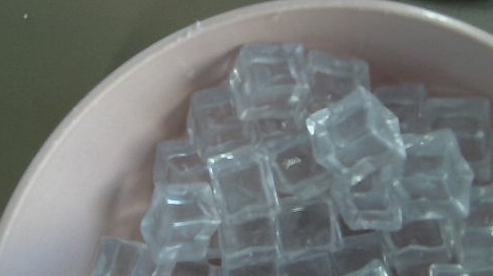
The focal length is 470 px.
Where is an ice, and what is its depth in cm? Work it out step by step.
Location: (354, 131)
Edge pixels: (314, 153), (394, 117)
Span in pixels = √((394 - 314)² + (153 - 117)²) = 88 px
True span ≈ 3.0 cm
Depth = focal length × true span / span in pixels = 470 × 3.0 / 88 = 16.0 cm
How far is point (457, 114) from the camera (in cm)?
16.3
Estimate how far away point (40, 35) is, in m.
0.246
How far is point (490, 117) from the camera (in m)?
0.159
